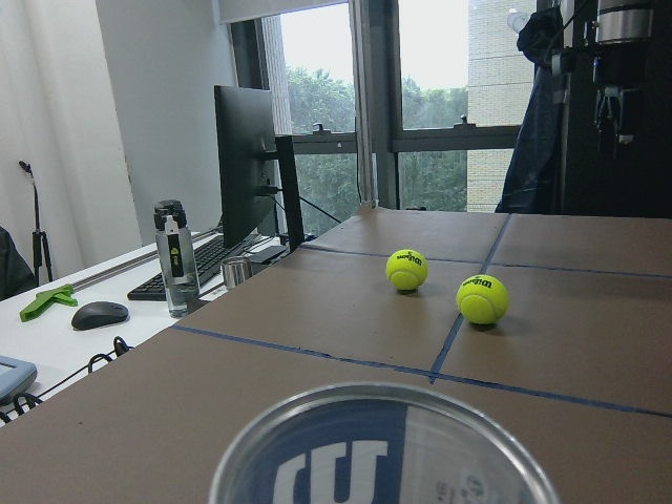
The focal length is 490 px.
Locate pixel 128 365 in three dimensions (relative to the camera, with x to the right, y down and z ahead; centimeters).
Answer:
(-26.6, 14.2, 62.6)

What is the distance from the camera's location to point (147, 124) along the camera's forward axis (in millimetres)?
2268

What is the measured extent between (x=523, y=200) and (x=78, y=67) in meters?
2.05

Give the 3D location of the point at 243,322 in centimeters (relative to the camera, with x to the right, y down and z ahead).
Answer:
(-13.9, 10.2, 72.9)

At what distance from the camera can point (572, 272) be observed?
32.75 inches

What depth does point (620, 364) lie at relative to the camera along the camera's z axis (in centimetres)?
55.1

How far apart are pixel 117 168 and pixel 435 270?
1795 millimetres

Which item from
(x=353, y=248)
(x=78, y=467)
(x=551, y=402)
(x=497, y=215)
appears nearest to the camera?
(x=78, y=467)

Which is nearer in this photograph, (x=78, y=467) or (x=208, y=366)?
(x=78, y=467)

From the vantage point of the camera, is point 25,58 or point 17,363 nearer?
point 17,363

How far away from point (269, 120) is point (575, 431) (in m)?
1.07

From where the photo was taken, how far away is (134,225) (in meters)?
2.25

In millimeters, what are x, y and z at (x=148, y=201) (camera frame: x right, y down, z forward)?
(-880, -252, 2288)

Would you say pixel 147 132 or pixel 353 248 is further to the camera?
pixel 147 132

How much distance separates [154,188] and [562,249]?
1.91 m

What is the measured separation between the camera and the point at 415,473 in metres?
0.41

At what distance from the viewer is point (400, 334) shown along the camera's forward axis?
658mm

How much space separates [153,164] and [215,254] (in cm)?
116.0

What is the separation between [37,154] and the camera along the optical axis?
7.306 ft

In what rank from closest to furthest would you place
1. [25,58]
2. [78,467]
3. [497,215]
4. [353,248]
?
[78,467] < [353,248] < [497,215] < [25,58]

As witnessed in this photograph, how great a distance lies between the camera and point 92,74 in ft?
6.86

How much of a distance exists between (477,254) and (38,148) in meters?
2.12

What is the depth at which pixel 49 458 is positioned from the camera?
465 mm
